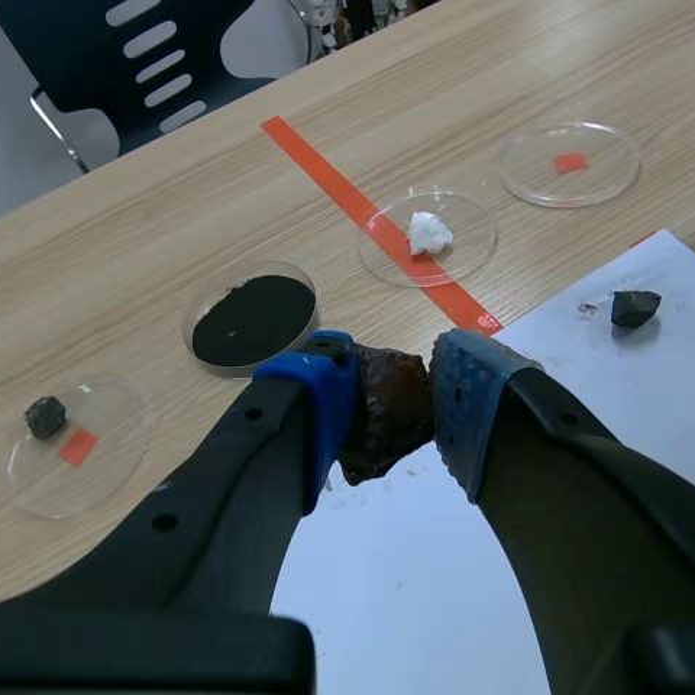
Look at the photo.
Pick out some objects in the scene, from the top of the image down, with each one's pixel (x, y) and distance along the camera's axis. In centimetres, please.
- clear petri dish: [575, 164]; 39.7 cm
- white rock: [427, 232]; 36.7 cm
- clear petri dish: [382, 245]; 38.9 cm
- black rock: [630, 309]; 29.5 cm
- clear petri dish: [259, 312]; 37.2 cm
- black rock: [47, 414]; 33.8 cm
- clear petri dish: [103, 437]; 33.9 cm

